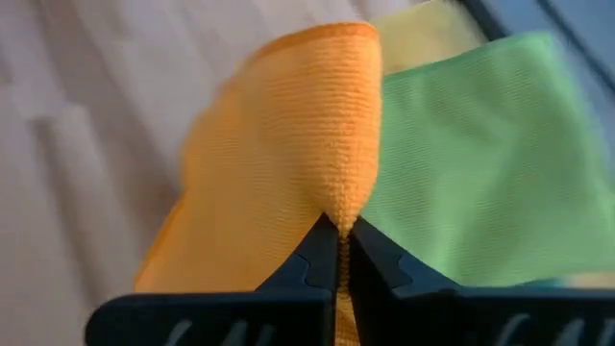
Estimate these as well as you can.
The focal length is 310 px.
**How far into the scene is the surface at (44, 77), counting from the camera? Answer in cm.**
25.9 cm

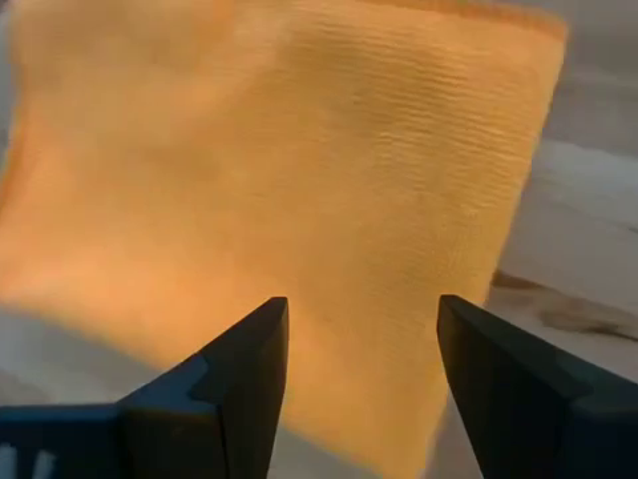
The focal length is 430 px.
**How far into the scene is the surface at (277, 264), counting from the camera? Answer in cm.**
16.9 cm

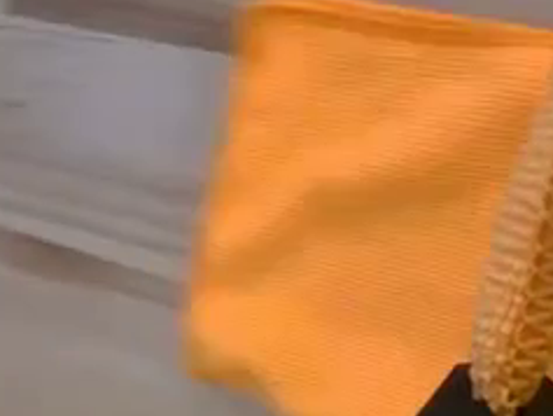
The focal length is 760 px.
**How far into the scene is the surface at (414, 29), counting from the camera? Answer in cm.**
24.7 cm

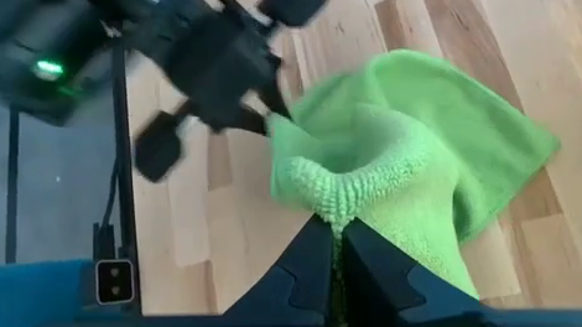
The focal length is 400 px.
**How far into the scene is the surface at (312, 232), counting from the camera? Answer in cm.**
9.2 cm

